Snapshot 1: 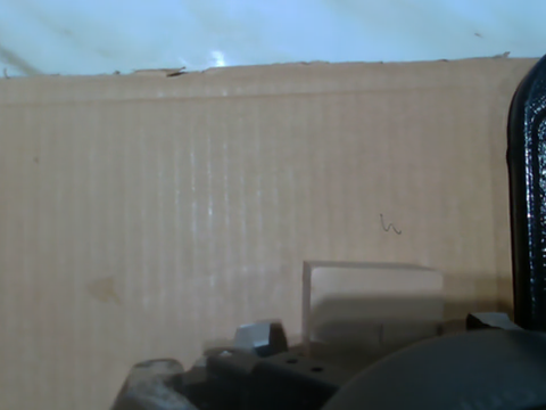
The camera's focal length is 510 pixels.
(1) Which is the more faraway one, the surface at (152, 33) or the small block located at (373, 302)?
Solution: surface at (152, 33)
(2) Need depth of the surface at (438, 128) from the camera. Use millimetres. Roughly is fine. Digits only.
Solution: 251
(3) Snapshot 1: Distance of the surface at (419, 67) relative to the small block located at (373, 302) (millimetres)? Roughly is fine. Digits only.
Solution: 120
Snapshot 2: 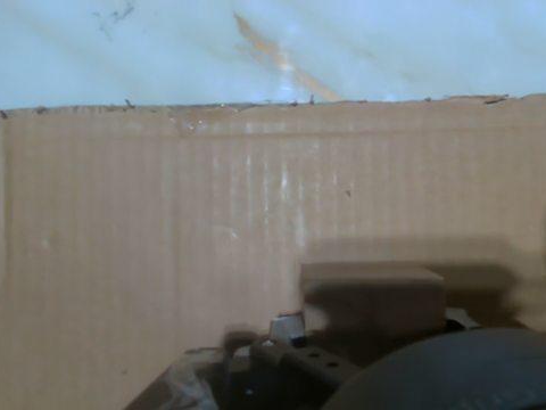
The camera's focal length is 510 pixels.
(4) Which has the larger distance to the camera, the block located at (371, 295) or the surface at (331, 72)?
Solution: surface at (331, 72)
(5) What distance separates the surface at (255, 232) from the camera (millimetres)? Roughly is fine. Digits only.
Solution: 239
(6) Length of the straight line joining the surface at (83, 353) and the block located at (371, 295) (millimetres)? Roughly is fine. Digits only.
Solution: 147
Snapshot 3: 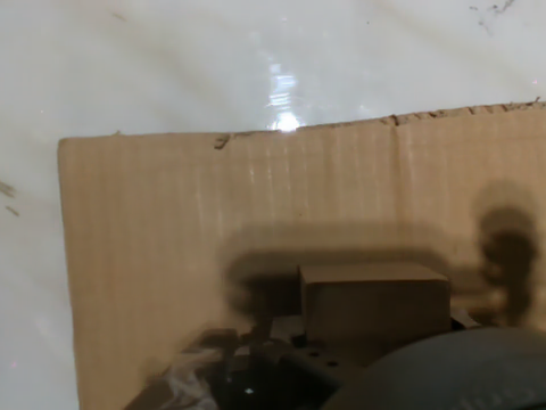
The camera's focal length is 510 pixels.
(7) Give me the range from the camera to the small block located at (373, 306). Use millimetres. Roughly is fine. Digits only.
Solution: 160
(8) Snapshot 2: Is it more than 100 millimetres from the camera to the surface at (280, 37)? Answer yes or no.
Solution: yes
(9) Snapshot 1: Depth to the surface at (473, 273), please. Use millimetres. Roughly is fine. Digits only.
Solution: 246
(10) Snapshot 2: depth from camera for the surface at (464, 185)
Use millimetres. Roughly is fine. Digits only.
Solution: 236
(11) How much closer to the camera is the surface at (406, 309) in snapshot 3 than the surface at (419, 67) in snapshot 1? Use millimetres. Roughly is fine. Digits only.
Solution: 96
